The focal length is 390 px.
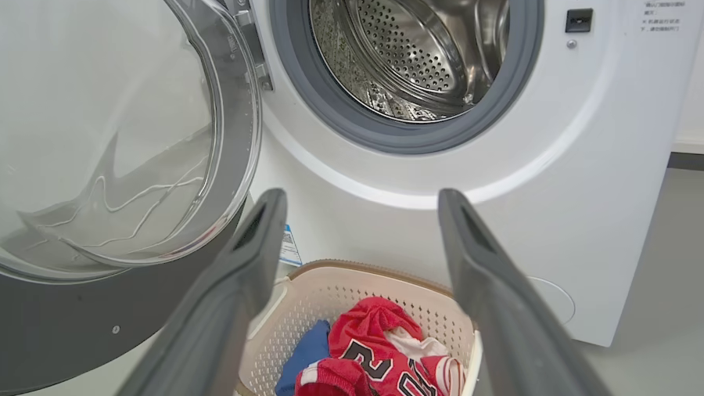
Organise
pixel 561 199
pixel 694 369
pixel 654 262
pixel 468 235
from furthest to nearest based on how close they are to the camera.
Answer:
pixel 654 262 → pixel 694 369 → pixel 561 199 → pixel 468 235

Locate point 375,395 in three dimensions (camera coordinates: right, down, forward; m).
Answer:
(0.029, 0.254, 0.508)

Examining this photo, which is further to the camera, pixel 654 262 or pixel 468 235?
pixel 654 262

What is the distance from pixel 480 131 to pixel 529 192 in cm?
9.5

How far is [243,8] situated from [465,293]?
55.0 cm

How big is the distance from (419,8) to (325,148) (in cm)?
40.4

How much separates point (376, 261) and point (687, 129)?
79.3 cm

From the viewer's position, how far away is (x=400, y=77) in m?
0.879

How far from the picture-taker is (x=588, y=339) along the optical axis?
56.7cm

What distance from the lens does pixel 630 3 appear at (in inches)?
12.54

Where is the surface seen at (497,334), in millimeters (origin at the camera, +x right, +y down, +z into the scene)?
(28, 26, 75)

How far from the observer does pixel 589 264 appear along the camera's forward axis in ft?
1.609

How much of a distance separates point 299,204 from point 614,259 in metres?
0.471

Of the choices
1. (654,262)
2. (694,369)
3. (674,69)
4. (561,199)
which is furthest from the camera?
(654,262)

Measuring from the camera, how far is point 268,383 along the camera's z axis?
0.566 m

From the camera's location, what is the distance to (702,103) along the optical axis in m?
0.810

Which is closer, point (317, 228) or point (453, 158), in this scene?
point (453, 158)

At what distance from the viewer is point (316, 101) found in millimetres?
566

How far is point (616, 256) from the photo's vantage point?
1.536 ft

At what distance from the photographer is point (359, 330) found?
22.90 inches

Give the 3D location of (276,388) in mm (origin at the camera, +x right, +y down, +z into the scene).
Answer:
(-111, 277, 574)

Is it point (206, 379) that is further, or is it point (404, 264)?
point (404, 264)

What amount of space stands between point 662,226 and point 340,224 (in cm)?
65.8
